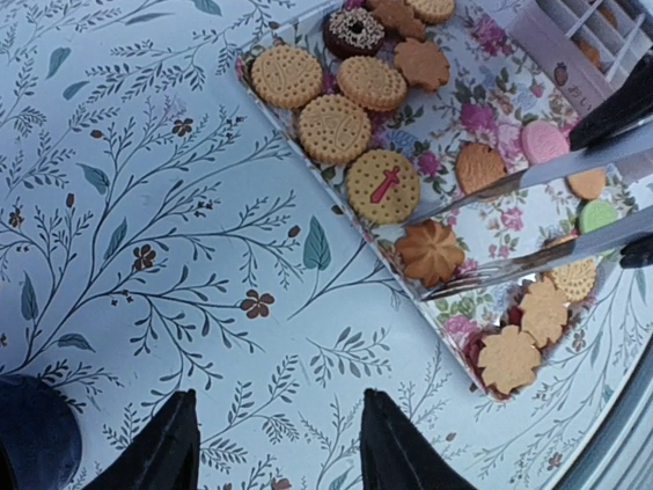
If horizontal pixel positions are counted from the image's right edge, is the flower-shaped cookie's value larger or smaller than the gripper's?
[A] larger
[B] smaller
B

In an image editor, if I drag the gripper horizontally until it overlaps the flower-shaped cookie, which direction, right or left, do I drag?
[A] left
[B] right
B

